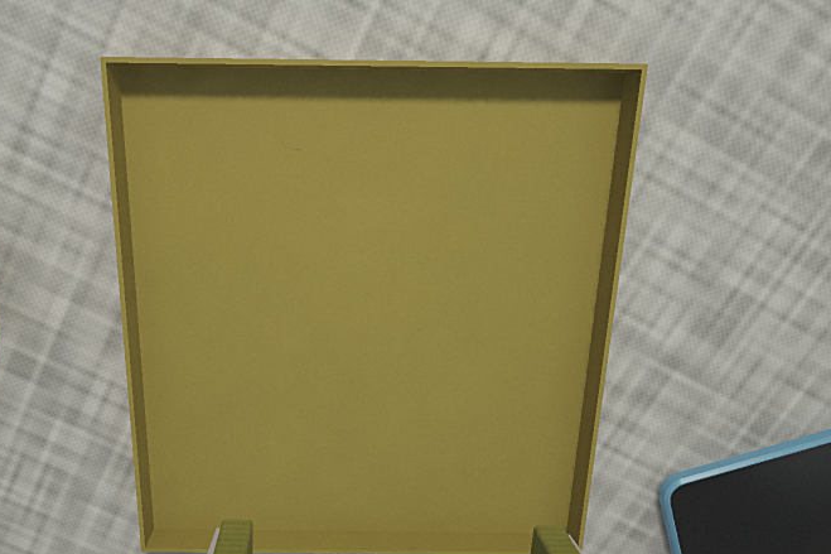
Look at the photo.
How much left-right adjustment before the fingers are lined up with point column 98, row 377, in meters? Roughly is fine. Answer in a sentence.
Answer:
Compared with the fingertips, point column 98, row 377 sits off to the side by 0.12 m to the left.
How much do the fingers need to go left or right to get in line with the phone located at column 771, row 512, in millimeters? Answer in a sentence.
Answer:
The left-right offset of the phone located at column 771, row 512 with respect to the end effector is 196 mm to the right.
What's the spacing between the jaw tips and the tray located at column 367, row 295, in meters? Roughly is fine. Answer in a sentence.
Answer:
The separation between the fingertips and the tray located at column 367, row 295 measures 0.14 m.
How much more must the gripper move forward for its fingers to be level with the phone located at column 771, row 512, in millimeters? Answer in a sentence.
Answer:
In the pointing direction, the distance still to close between the jaws and the phone located at column 771, row 512 is 135 mm.
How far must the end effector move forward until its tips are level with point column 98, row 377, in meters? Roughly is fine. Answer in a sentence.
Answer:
The approach-axis offset between the TCP and point column 98, row 377 is 0.15 m.
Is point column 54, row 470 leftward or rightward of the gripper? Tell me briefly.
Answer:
Point column 54, row 470 lies to the gripper's left.
